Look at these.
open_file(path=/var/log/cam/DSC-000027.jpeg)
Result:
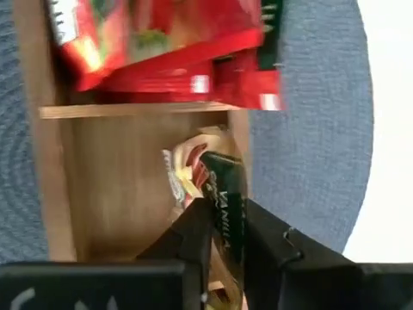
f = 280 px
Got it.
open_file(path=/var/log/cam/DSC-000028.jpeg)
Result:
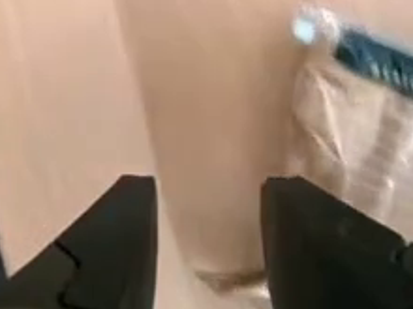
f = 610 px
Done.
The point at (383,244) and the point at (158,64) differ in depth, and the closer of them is the point at (383,244).
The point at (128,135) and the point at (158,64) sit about 2 centimeters from each other.
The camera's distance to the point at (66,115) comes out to 15 centimeters.
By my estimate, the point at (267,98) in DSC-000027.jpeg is 8 centimeters from the camera.
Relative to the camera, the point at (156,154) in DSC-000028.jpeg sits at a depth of 15 centimeters.
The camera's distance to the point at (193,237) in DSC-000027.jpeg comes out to 7 centimeters.
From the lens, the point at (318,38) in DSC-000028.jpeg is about 14 centimeters away.
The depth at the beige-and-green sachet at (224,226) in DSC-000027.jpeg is 8 centimeters.
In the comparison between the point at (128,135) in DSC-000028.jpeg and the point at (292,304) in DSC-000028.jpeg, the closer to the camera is the point at (292,304) in DSC-000028.jpeg.
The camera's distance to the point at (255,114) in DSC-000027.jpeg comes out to 17 centimeters.
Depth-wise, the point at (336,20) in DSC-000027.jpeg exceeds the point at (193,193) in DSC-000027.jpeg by 5 centimeters.
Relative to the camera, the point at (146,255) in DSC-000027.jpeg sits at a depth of 6 centimeters.
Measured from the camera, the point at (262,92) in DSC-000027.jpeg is 8 centimeters away.
